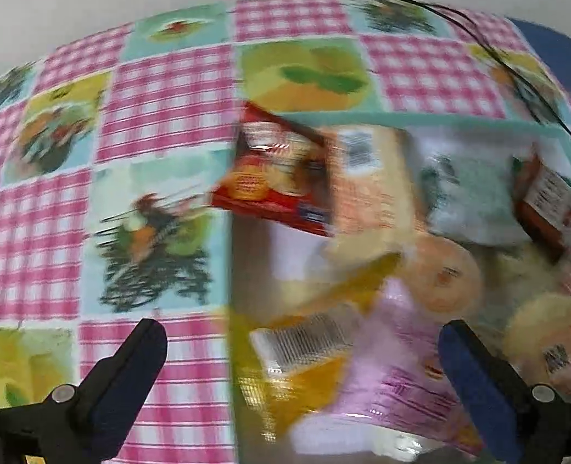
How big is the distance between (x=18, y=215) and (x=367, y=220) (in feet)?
0.933

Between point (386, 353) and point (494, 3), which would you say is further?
point (494, 3)

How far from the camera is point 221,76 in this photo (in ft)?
0.886

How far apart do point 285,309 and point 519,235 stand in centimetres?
15.4

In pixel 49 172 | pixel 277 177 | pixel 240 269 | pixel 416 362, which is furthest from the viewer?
pixel 49 172

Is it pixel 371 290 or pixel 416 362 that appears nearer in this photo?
pixel 416 362

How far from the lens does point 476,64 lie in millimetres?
280

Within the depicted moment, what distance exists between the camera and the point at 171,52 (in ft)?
0.944

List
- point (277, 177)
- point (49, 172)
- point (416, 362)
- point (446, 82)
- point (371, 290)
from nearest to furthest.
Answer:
1. point (416, 362)
2. point (371, 290)
3. point (277, 177)
4. point (49, 172)
5. point (446, 82)

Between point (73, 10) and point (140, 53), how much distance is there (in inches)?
5.97

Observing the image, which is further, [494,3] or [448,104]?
[494,3]

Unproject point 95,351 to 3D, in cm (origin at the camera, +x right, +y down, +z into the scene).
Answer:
(-12.6, 7.8, 18.7)

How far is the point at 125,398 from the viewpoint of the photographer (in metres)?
0.076

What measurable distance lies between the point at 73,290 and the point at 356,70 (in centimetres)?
29.0

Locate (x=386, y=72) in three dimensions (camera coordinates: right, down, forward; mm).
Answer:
(89, -143, 270)

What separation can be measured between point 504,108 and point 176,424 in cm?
37.0

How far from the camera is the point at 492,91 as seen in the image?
26.5cm

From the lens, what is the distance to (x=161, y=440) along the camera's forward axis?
0.165 meters

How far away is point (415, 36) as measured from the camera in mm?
295

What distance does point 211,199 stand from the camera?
0.571 feet

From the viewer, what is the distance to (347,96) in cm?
25.8

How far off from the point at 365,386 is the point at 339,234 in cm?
8.7

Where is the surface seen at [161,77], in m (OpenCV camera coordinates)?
(-0.116, -0.142, 0.274)
